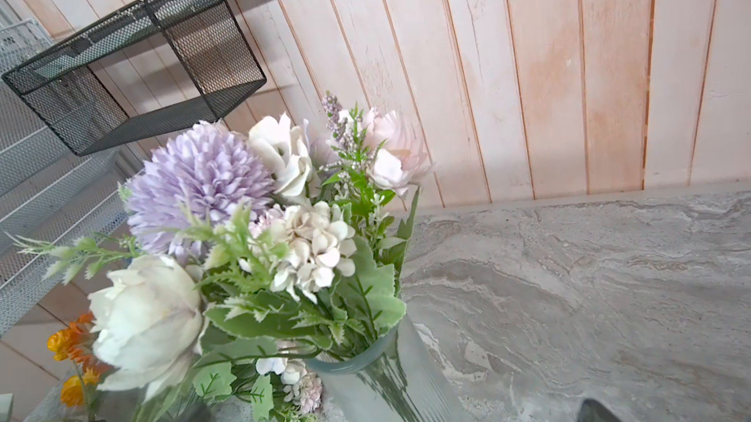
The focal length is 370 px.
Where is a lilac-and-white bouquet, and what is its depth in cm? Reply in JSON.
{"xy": [262, 249], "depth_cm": 14.5}
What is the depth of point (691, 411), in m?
0.291
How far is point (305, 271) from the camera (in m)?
0.148
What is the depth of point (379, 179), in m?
0.170
